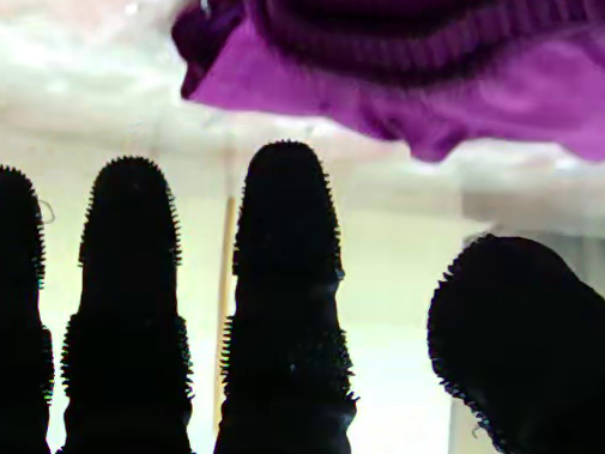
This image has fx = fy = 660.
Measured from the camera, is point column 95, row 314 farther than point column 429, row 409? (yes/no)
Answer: No.
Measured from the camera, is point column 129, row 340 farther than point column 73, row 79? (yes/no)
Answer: No.
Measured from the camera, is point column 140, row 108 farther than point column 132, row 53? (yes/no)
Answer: Yes.
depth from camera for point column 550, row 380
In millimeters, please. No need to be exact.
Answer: 84
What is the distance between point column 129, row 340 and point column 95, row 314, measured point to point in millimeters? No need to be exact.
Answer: 7
